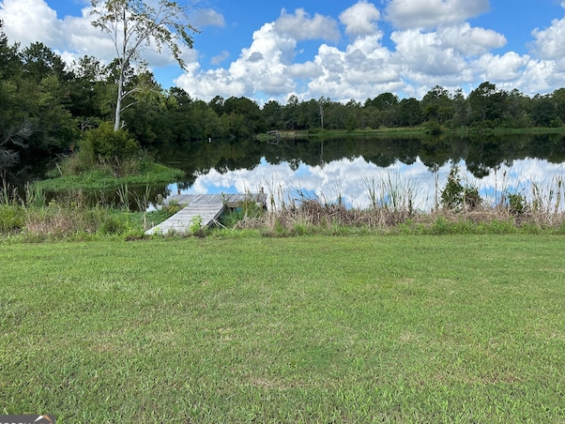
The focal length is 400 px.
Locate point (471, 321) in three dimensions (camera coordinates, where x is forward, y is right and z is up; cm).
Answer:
(307, 145, -84)

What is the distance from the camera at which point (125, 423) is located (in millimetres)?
2098

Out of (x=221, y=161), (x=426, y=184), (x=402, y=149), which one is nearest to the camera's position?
(x=426, y=184)

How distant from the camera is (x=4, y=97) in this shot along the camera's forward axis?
2274cm

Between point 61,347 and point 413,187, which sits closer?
point 61,347

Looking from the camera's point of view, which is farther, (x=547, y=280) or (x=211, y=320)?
(x=547, y=280)

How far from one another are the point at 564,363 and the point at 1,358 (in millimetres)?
3560

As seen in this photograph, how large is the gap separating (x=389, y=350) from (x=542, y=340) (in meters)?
1.08

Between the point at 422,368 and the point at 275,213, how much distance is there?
557cm

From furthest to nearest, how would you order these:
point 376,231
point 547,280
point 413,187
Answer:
1. point 413,187
2. point 376,231
3. point 547,280

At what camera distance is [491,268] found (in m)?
4.40

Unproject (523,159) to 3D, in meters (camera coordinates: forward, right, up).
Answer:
(24.19, 14.52, 3.20)

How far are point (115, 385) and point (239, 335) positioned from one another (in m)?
0.87

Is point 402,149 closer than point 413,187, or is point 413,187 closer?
point 413,187

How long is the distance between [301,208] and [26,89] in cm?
2687

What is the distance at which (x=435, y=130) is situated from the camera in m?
67.4

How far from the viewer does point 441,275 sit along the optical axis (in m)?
4.19

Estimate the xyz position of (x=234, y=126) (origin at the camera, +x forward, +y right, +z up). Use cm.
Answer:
(7482, -891, 1586)

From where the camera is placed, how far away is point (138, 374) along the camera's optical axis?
248 cm

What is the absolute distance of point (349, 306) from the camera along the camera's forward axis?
11.1 ft

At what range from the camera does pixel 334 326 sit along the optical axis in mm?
3016

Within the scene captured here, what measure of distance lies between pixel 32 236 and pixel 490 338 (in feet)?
21.8

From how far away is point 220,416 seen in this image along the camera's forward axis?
2.14 m
